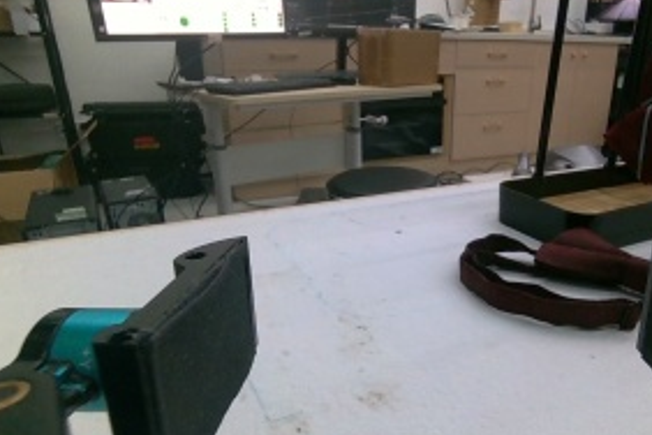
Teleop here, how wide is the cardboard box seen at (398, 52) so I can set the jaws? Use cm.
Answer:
16.3 cm.
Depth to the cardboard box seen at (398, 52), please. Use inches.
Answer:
63.6 in.
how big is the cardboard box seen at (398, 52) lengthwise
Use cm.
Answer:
25.6 cm.
